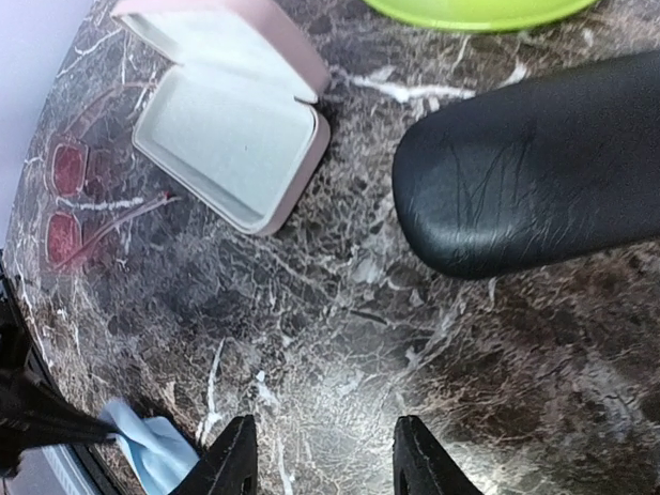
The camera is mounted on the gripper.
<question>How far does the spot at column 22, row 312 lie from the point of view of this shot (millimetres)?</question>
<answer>385</answer>
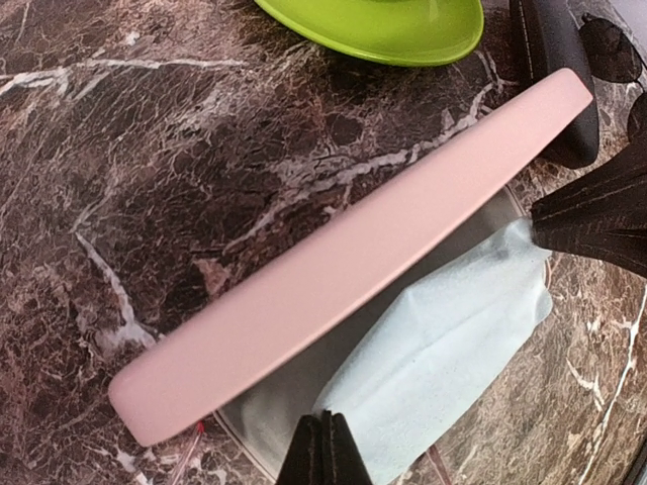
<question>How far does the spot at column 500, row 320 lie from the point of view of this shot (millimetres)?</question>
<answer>138</answer>
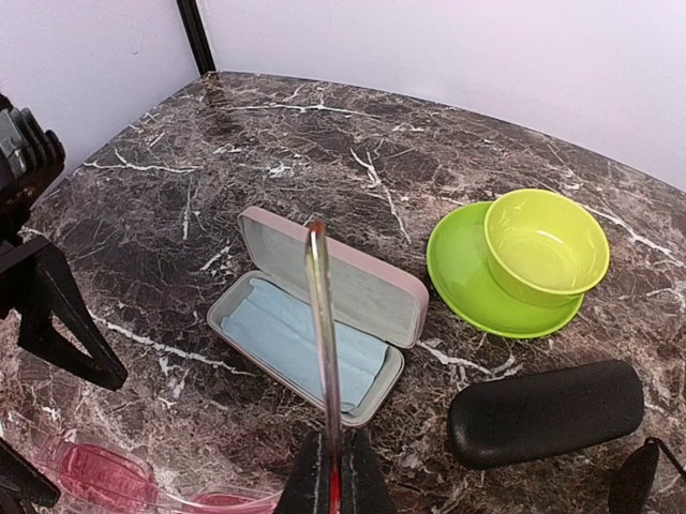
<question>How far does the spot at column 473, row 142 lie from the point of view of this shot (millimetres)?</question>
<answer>439</answer>
